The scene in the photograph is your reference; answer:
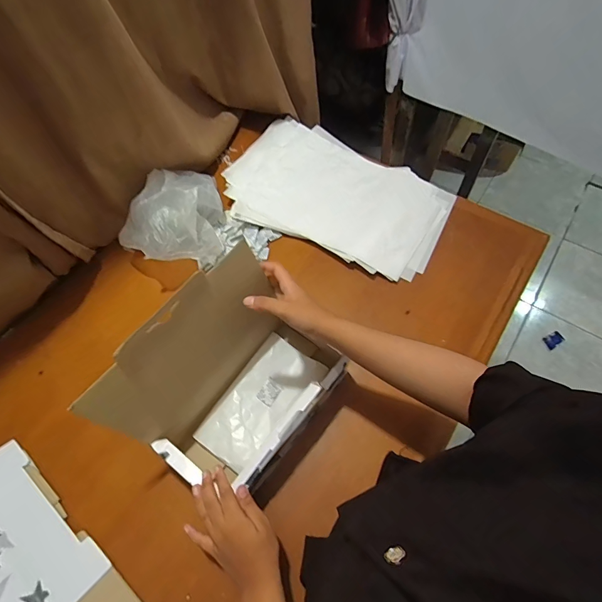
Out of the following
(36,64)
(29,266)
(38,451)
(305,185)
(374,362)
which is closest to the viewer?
(374,362)

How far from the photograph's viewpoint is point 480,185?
167.6cm

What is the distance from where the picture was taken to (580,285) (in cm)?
147.7

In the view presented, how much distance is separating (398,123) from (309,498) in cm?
144.0

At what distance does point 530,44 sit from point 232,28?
618mm

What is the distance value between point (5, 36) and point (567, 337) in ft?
5.437

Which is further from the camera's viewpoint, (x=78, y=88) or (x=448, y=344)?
(x=448, y=344)

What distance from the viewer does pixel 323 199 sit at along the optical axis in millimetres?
802

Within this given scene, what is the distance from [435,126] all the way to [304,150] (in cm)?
88.1

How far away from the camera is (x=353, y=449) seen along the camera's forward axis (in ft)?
1.854

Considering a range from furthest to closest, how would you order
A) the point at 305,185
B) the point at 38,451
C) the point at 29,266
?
the point at 305,185 > the point at 29,266 > the point at 38,451

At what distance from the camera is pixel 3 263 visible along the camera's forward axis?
0.615 meters

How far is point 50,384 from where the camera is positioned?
65.9 cm

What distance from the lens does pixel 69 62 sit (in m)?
0.509

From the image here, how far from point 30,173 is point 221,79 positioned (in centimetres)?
43.9

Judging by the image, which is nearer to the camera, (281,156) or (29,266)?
(29,266)

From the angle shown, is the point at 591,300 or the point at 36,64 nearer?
the point at 36,64

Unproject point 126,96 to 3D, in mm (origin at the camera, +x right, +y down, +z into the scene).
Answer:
(-264, -310, 581)

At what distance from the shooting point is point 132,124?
623 mm

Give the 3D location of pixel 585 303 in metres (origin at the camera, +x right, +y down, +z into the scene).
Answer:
(1.149, 0.014, 1.453)

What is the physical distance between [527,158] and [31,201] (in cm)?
175.2

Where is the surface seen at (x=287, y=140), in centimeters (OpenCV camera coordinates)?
(-2.9, -35.9, 84.8)

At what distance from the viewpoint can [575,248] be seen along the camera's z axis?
4.767ft
